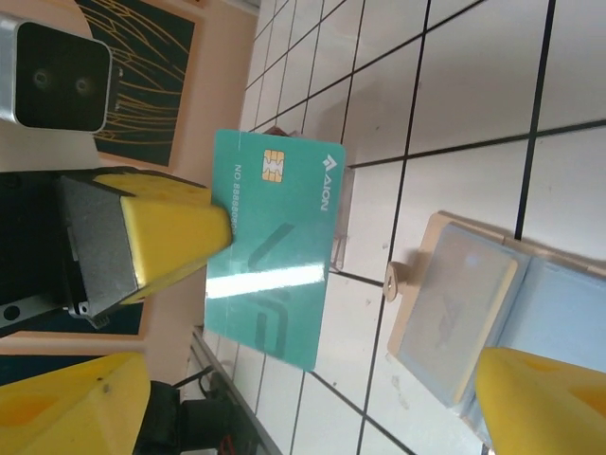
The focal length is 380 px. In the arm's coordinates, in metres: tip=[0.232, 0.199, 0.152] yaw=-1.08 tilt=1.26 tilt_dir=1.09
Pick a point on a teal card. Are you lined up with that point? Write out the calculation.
Teal card: at (276, 184)
Going straight down, the gripper lands: right of the picture
Gap right in the picture ~ -0.018 m
Gap up in the picture ~ 0.064 m
Picture right, in the arm's axes = (cos(yaw), sin(yaw)) = (cos(-1.08), sin(-1.08)) = (0.471, -0.882)
Picture up, in the arm's axes = (-sin(yaw), cos(yaw)) = (0.882, 0.471)
Move = gap right * picture right + gap up * picture up = -0.018 * (0.471, -0.882) + 0.064 * (0.882, 0.471) = (0.048, 0.046) m
Goal = tip + move = (0.232, 0.199) + (0.048, 0.046) = (0.280, 0.245) m
Length of the move = sqrt(0.048**2 + 0.046**2) = 0.066 m
Lined up (within 0.02 m)? 0.066 >= 0.02, so no
